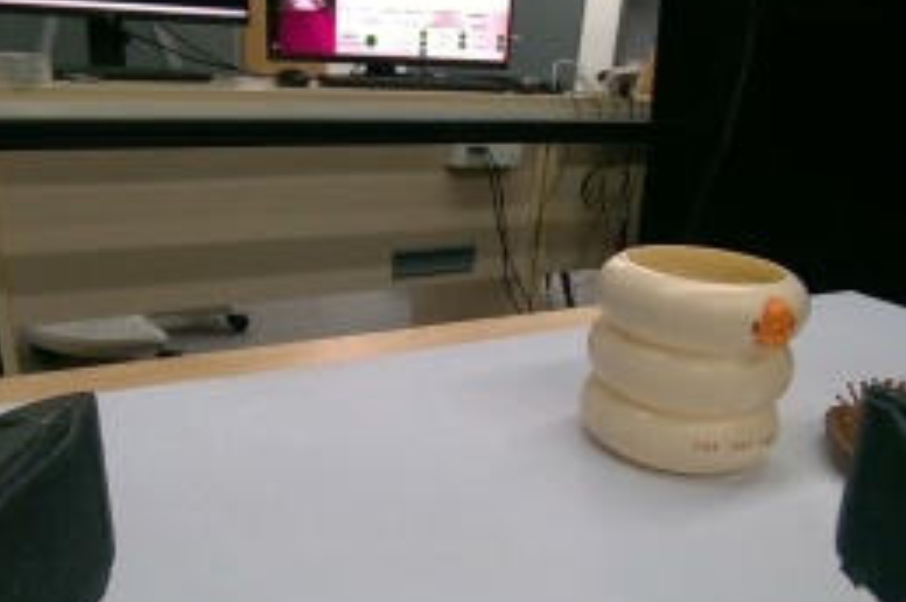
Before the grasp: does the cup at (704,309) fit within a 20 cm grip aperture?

Yes

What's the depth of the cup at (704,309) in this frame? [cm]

34.3 cm

